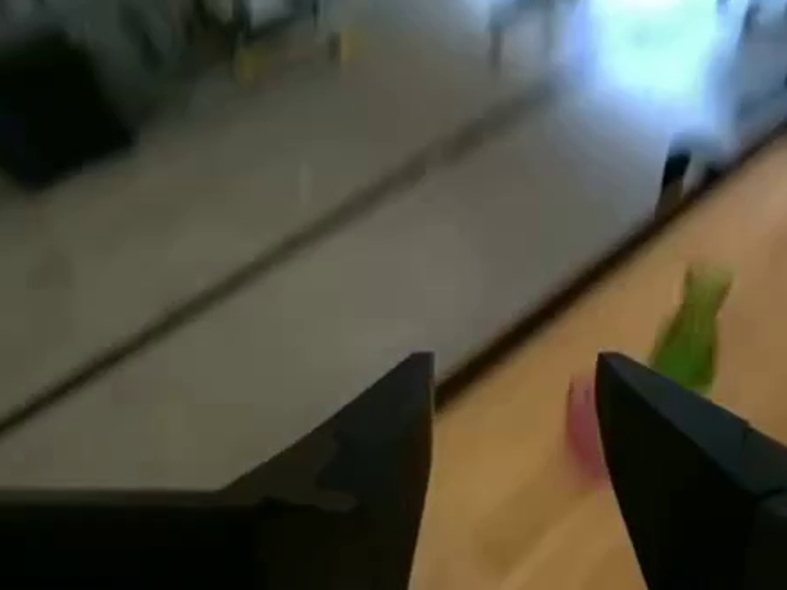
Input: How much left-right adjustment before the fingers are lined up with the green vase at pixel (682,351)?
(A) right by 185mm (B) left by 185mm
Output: (A)
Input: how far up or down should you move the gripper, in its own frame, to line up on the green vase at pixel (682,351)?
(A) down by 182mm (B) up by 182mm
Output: (A)
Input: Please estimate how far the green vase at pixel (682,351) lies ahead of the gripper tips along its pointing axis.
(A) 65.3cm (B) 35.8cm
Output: (B)
